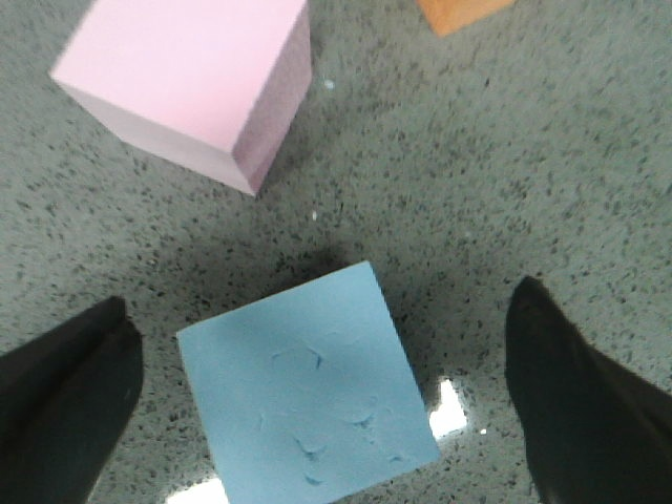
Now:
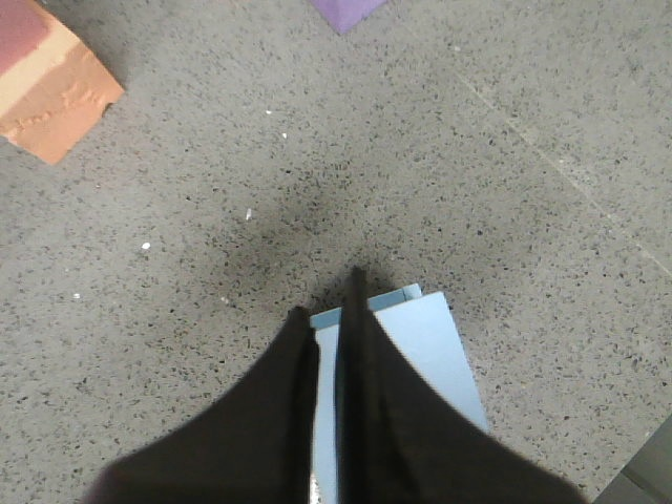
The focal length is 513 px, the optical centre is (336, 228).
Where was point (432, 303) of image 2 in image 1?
moved
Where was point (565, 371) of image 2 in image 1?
out of view
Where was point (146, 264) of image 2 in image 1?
[520, 201]
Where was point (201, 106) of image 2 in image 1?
[642, 30]
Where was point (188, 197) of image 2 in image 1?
[596, 138]
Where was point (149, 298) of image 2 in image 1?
[513, 247]
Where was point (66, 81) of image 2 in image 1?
out of view
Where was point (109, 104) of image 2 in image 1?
out of view
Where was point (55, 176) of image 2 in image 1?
[436, 49]
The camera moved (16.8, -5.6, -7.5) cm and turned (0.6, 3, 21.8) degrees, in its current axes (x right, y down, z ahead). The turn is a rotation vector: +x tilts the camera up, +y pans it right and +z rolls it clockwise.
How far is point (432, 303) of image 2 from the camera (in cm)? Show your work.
Same point in image 1: it moved, so can't triangulate
Estimated depth ≈ 18.0 cm
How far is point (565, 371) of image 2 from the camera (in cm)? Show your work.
Same point in image 1: out of view, so can't triangulate
Estimated depth ≈ 28.9 cm
